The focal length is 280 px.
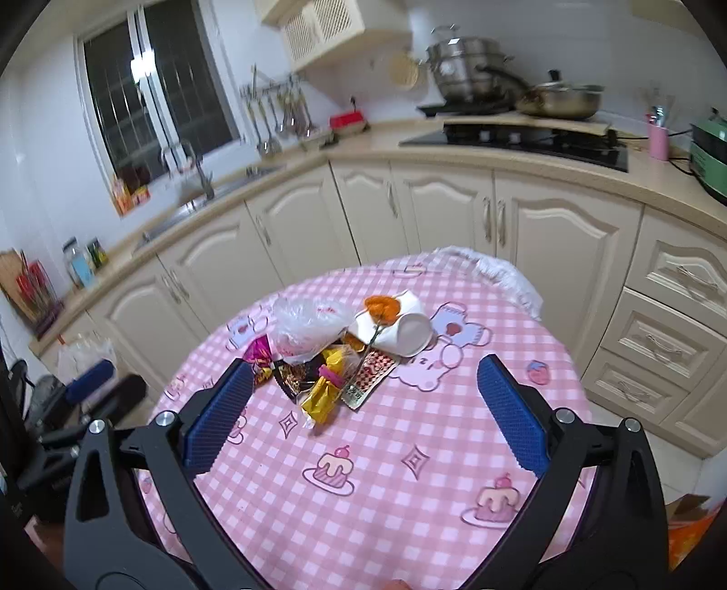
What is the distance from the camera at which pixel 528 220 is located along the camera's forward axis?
2.057 feet

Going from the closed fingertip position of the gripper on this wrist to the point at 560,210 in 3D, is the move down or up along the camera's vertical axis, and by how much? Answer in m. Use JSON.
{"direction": "up", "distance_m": 0.202}

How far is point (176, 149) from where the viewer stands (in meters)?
1.237

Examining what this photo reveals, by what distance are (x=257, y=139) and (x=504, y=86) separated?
1.381m

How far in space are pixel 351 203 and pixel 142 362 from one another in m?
1.230

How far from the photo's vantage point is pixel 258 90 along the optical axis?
1.326 m

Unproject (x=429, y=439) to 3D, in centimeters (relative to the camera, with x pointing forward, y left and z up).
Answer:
(22.5, -5.9, -14.7)

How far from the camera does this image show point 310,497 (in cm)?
19.8

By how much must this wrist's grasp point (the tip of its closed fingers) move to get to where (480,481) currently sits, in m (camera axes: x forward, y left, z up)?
(0.048, -0.095, -0.133)

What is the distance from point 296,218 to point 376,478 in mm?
1147

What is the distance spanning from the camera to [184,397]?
32.8 centimetres

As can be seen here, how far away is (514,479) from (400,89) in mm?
1649

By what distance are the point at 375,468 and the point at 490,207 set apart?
0.702 metres

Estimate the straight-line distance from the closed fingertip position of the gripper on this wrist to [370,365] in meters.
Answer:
0.183

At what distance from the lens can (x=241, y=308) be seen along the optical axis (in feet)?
3.858

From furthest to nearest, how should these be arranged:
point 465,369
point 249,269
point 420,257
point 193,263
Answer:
point 249,269 > point 193,263 > point 420,257 > point 465,369

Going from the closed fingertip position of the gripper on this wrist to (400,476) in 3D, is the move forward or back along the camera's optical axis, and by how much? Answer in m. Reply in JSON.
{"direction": "forward", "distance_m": 0.072}

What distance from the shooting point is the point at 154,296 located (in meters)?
0.900

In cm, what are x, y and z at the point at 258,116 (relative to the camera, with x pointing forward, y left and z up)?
(141.3, 65.2, 99.5)

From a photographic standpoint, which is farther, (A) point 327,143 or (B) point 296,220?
(A) point 327,143

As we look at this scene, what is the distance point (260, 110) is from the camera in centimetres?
139.4

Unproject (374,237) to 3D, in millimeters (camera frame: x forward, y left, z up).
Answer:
(1260, -39, 194)

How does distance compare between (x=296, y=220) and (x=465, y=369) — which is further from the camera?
(x=296, y=220)

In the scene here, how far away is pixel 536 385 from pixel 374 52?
1.725m

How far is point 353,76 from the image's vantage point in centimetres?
145.5

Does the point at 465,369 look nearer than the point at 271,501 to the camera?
No

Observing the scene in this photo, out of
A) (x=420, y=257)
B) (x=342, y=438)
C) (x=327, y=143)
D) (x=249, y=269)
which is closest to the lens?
(x=342, y=438)
